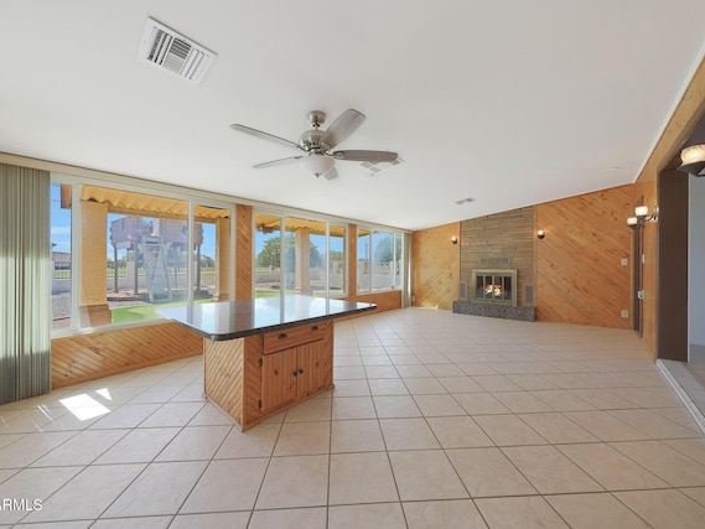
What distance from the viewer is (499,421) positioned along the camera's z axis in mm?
2321

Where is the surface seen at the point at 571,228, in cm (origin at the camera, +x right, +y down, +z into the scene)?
(465, -76, 612)

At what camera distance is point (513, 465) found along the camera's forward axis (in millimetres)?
1825

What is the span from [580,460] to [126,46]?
3.69 metres

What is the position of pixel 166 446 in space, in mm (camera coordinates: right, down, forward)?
(-1314, 1286, 2000)

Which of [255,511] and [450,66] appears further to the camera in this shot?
[450,66]

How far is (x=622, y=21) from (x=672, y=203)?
290 cm

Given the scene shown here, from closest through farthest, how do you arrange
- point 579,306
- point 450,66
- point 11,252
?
point 450,66
point 11,252
point 579,306

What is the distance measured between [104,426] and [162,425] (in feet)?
1.47

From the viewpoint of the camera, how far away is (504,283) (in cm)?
699

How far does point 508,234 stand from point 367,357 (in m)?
5.11

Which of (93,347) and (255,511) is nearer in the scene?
(255,511)

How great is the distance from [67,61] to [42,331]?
2603 millimetres

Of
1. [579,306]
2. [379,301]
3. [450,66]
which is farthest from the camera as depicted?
[379,301]

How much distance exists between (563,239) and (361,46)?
253 inches

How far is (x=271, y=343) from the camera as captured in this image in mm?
2324

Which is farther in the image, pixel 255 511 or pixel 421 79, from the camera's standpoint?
pixel 421 79

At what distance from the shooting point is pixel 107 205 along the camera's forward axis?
3457 millimetres

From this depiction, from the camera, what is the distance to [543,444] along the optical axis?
2.04m

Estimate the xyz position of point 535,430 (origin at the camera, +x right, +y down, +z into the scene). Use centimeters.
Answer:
(140, 127, 220)

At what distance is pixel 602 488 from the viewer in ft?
5.37

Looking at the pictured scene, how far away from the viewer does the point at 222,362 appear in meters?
2.47

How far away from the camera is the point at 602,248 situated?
5791mm
